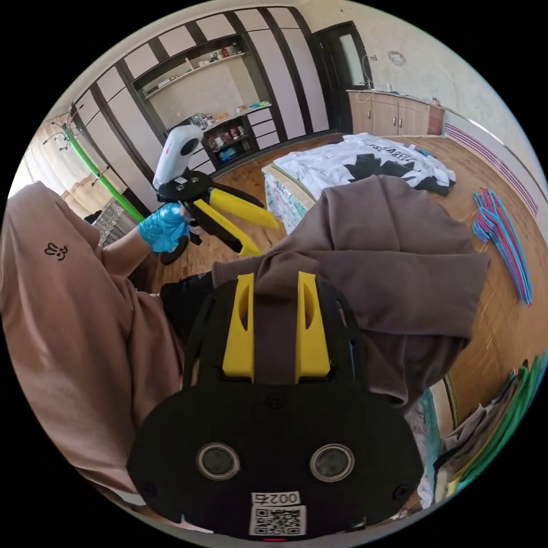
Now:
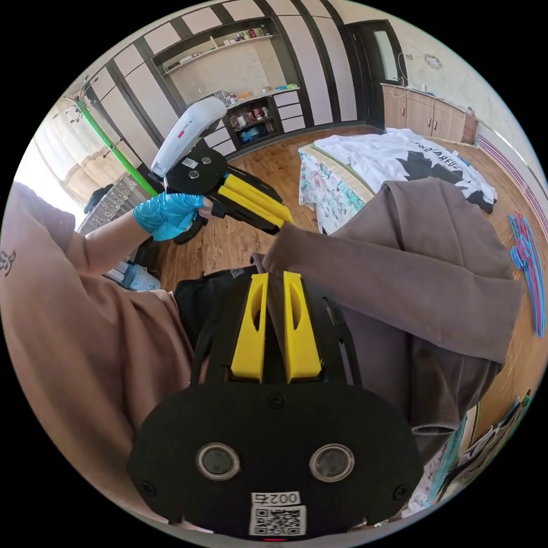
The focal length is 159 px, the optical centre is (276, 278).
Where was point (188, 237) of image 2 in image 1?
[174, 257]
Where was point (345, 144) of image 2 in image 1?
[300, 159]
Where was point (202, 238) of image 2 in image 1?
[187, 258]
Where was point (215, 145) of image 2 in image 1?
[196, 166]
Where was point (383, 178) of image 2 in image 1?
[326, 186]
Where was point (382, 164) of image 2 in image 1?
[327, 173]
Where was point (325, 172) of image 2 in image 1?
[280, 188]
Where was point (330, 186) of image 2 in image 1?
[285, 200]
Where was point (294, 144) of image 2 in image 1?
[269, 160]
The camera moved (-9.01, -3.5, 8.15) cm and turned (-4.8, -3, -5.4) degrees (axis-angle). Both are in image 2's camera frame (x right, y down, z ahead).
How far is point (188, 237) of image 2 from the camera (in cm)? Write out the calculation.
Same point in image 1: (174, 257)
Lens distortion: too large to triangulate
Depth by eye ~ 148.1 cm
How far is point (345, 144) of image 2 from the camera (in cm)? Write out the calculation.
Same point in image 1: (300, 159)
Lens distortion: too large to triangulate
Depth by eye ~ 48.7 cm
